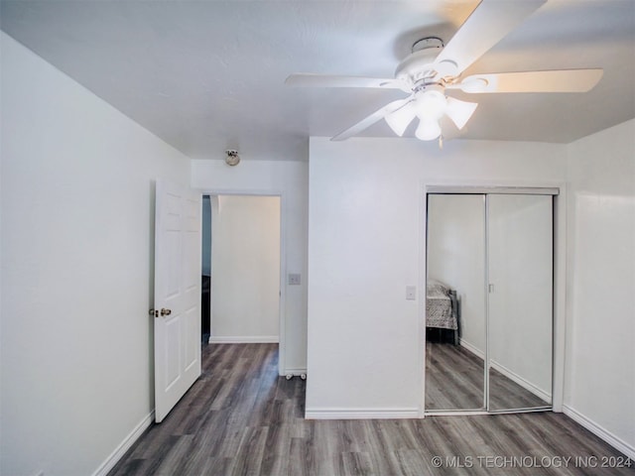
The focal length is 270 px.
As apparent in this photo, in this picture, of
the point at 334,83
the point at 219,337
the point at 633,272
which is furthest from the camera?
the point at 219,337

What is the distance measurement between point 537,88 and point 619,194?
172 cm

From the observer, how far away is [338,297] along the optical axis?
7.43 feet

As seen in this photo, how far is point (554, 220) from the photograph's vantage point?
7.79ft

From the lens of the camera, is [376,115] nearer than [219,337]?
Yes

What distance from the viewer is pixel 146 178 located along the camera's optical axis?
6.93 feet

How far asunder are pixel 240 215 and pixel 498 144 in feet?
10.2

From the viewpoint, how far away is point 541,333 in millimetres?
2371

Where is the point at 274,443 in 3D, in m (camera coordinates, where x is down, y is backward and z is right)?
(1.50, -1.99, -0.31)

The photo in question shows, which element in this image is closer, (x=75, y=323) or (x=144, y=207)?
(x=75, y=323)

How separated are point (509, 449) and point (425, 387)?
0.64 meters

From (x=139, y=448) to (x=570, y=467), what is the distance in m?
2.95

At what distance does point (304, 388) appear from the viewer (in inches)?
109

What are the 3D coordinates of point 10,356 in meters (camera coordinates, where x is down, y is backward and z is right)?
(0.50, -1.15, -1.30)

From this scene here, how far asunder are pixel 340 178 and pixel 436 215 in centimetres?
87

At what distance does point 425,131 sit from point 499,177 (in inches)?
61.2

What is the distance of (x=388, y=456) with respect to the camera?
1.88m

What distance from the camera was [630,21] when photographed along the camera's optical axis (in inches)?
40.1

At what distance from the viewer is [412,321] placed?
2270mm

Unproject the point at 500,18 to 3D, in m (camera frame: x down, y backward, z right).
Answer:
(-0.55, -0.68, 0.46)

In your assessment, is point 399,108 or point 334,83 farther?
point 399,108

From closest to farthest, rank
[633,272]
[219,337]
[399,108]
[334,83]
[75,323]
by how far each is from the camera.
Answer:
[334,83]
[399,108]
[75,323]
[633,272]
[219,337]

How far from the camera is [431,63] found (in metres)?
0.99
